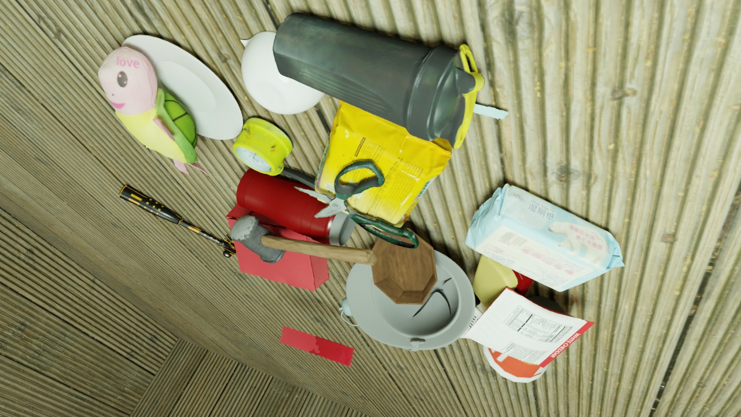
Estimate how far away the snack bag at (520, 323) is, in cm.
80.3
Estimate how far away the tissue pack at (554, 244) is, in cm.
70.2
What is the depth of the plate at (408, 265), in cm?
86.2
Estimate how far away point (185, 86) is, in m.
0.812
